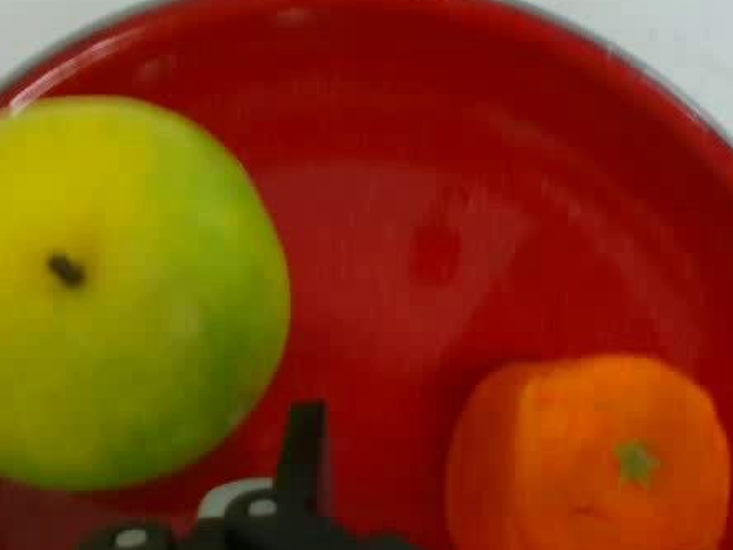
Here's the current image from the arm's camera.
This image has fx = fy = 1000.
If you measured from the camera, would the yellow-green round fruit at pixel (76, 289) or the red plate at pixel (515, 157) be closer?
the yellow-green round fruit

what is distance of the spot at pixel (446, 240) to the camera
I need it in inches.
10.3 in

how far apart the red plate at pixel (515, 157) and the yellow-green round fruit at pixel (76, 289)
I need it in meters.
0.126 m

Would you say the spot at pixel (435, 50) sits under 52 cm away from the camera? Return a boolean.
true

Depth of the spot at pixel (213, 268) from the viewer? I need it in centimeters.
19.3 cm

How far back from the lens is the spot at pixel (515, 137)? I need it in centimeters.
26.3 cm

